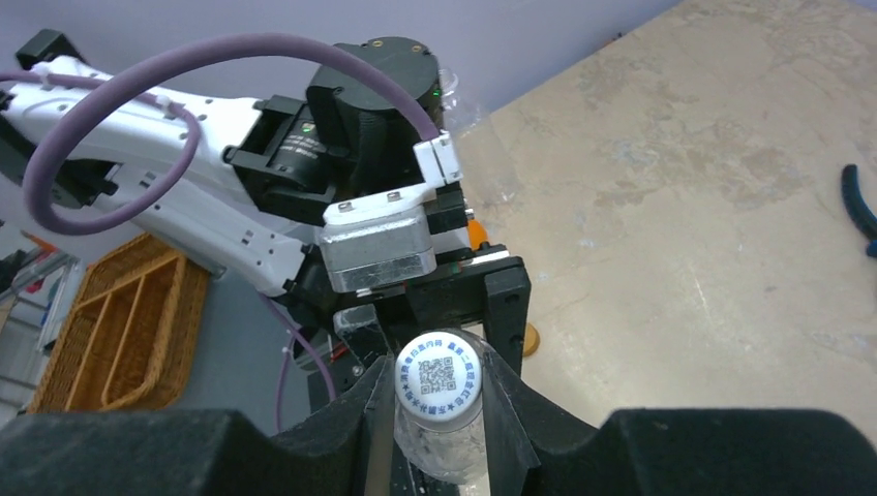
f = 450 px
What is the separation between the fingertips and the printed code at (436, 369)?
=> 5 mm
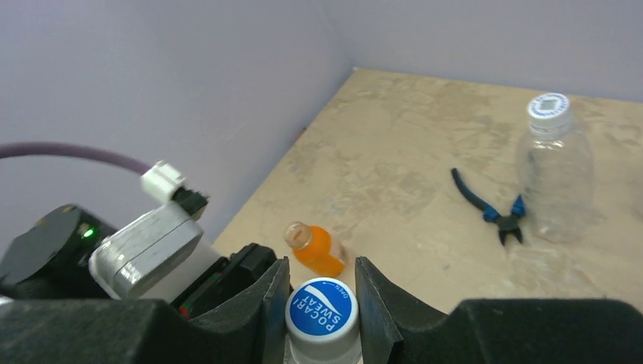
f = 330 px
What is the separation between the fingertips and the blue-white cap at (322, 310)?
=> 26 mm
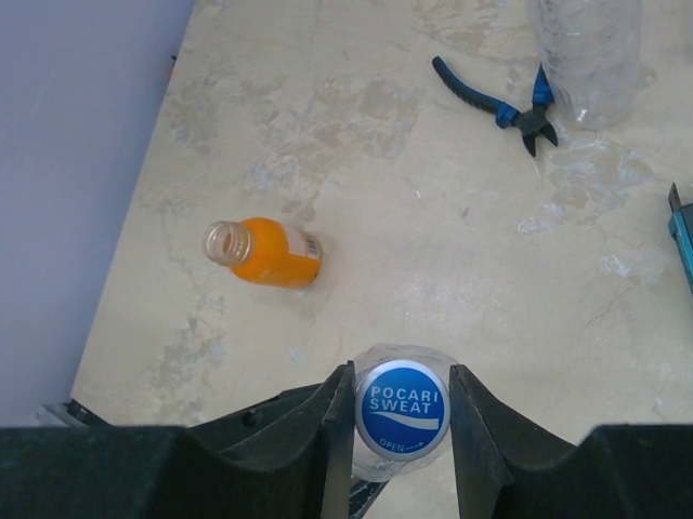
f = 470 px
What is the separation between the fingertips and the blue cap at (401, 397)?
=> 20 mm
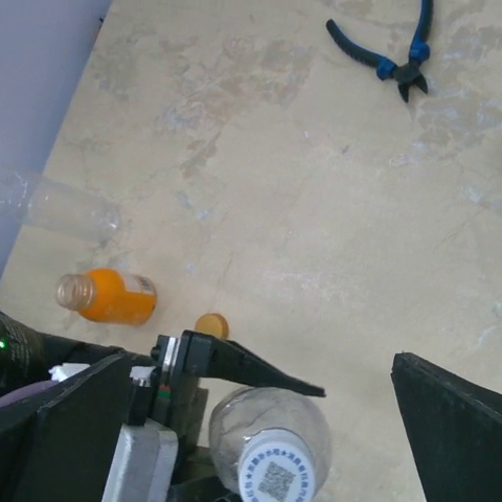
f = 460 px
What is the separation between the fingertips and the printed code at (277, 481)?
=> 56 mm
